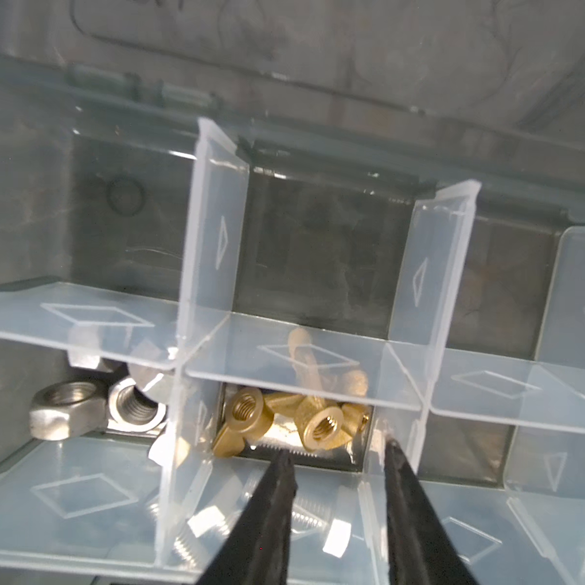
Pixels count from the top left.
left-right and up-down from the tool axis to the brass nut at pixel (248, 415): Left 4.1 centimeters, down 2.4 centimeters.
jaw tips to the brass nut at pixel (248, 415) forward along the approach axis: 4.3 centimeters.
